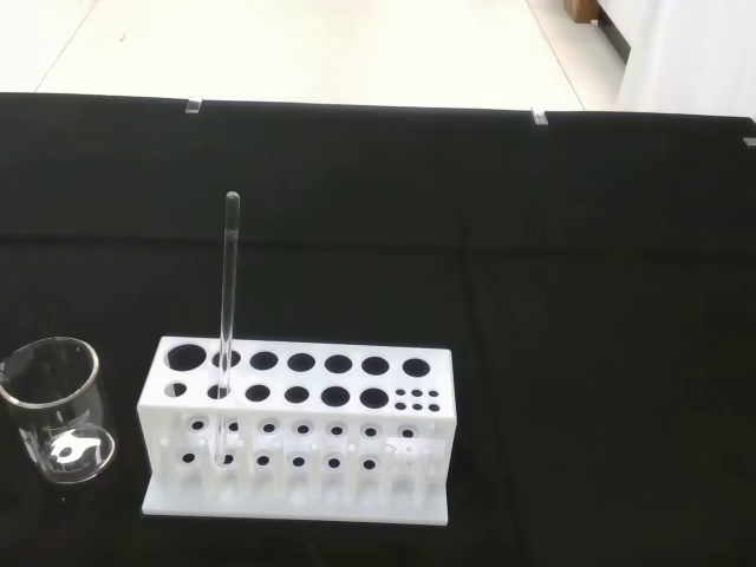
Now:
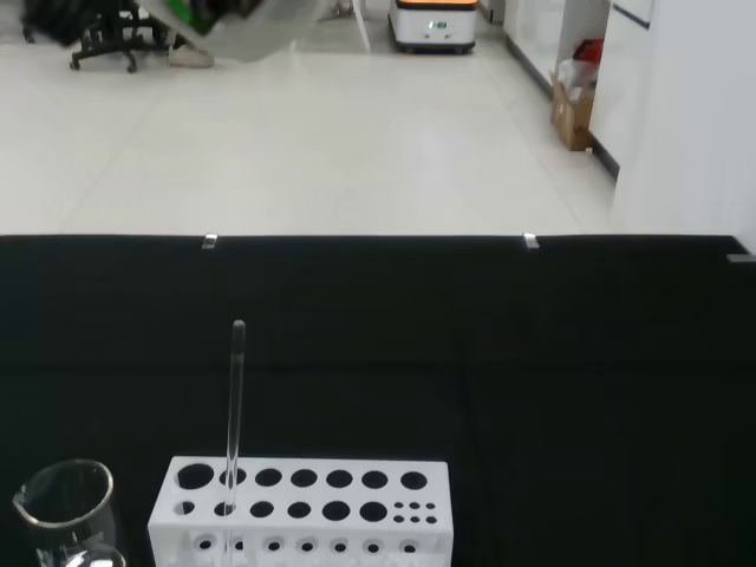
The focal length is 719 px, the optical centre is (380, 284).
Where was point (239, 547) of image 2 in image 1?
[233, 428]
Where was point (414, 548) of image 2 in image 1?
[412, 433]
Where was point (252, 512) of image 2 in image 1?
[247, 395]
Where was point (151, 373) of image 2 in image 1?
[136, 247]
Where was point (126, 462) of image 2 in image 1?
[113, 339]
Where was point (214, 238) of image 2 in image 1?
[198, 101]
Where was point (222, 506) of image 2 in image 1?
[216, 388]
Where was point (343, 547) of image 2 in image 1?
[339, 430]
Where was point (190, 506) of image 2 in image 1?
[182, 387]
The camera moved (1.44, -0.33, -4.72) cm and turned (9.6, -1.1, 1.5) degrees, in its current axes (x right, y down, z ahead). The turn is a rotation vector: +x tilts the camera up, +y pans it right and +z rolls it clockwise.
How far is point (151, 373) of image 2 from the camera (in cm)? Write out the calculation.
In image 1: (136, 247)
Lens distortion: small
With the camera's turn undone = (136, 247) rotated by (-9.6, 1.1, -1.5) degrees = (151, 374)
Disparity in y = 374 - 373 = 1 px, too small to triangulate
Depth: about 82.9 cm
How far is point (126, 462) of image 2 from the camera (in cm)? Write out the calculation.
In image 1: (113, 339)
Lens distortion: small
With the camera's turn undone = (113, 339) rotated by (-9.6, 1.1, -1.5) degrees = (125, 469)
Disparity in y = 469 - 462 = 7 px, too small to triangulate
Depth: about 71.1 cm
